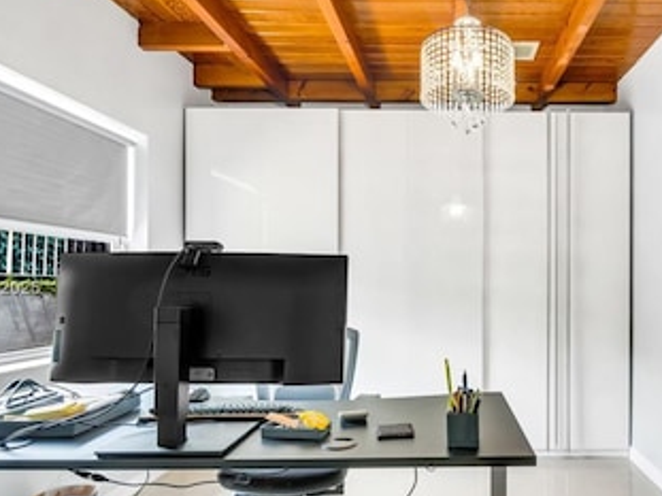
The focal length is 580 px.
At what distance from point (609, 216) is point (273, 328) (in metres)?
3.10

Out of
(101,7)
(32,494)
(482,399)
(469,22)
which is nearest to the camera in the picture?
(482,399)

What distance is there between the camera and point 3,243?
311 cm

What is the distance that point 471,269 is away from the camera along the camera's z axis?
4053 millimetres

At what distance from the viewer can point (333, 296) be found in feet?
5.45

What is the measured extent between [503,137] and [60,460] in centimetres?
342

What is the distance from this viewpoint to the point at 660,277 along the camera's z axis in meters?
3.25

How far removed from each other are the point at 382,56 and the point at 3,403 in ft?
9.90

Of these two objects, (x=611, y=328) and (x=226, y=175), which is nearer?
(x=611, y=328)

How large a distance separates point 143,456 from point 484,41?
2010 millimetres

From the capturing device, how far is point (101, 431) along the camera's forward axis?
1825 millimetres

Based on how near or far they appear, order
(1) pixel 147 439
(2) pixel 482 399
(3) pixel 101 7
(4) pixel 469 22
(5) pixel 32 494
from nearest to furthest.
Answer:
(1) pixel 147 439
(2) pixel 482 399
(4) pixel 469 22
(5) pixel 32 494
(3) pixel 101 7

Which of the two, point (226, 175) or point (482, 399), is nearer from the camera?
point (482, 399)

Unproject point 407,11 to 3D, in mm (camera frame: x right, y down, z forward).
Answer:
(471, -1332, 3374)

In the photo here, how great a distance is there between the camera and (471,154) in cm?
412

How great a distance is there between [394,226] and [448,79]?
1780 mm

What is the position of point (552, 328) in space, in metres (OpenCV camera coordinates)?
(1.59, 0.57, 3.88)

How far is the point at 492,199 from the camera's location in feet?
13.3

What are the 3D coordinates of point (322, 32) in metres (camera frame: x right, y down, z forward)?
(0.00, -1.34, 3.84)

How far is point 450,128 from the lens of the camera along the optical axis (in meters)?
4.15

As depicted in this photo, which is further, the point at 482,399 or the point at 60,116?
the point at 60,116

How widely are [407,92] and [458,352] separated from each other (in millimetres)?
2035

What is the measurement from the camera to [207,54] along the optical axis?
462cm
